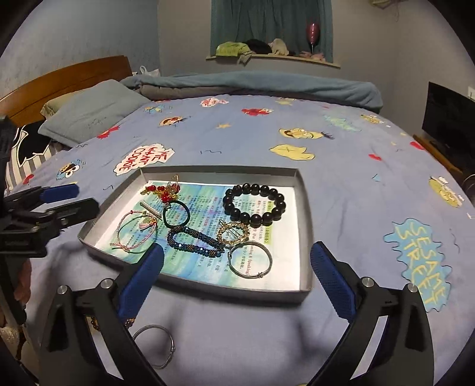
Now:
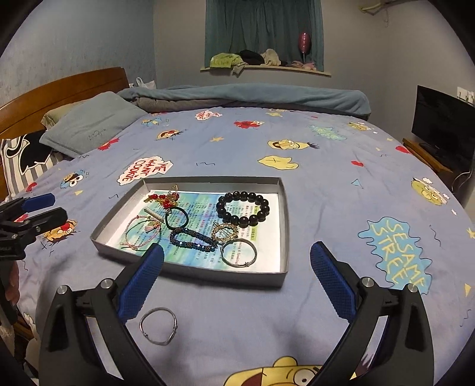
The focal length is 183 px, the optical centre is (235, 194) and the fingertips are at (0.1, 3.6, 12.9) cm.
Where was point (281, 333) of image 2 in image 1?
[299, 360]
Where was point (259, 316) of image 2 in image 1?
[275, 341]
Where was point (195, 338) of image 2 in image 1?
[197, 363]
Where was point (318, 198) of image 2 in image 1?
[339, 194]
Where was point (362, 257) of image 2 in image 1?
[387, 264]
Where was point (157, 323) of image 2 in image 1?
[152, 343]
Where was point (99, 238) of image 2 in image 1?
[87, 237]
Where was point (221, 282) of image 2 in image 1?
[229, 297]
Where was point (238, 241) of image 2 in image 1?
[249, 244]
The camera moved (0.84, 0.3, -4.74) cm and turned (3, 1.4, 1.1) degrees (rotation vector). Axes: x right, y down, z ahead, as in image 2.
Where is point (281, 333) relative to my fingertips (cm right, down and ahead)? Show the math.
Same point in image 1: (299, 360)
Lens distortion: too large to triangulate
Depth by eye ≈ 14.2 cm
Right of the camera ≈ 4.7 cm
Down from the camera ≈ 14.1 cm
From the fingertips = (right, down, depth) - fingertips = (4.7, 14.1, 14.2) - (0.1, 3.6, 12.9) = (4.6, 10.5, 1.3) cm
Between the fingers? no
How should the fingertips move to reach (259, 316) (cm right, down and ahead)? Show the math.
Same point in image 1: (275, 341)
Lens distortion: too large to triangulate
Depth by eye ≈ 16.0 cm
Right of the camera ≈ 2.6 cm
Down from the camera ≈ 12.8 cm
From the fingertips = (right, down, depth) - fingertips = (2.6, 12.8, 16.0) - (0.1, 3.6, 12.9) = (2.5, 9.2, 3.1) cm
Between the fingers? no
